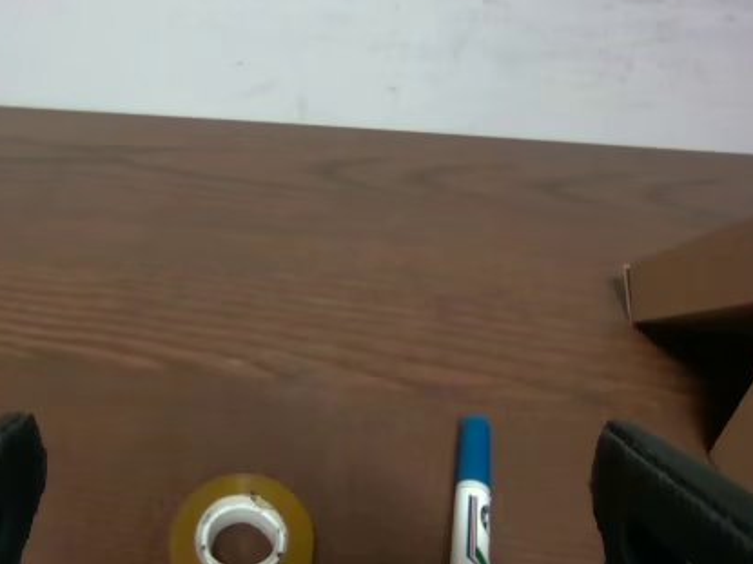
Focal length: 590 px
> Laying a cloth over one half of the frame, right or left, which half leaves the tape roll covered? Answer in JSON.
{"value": "left"}
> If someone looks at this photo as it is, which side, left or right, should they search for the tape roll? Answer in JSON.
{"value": "left"}
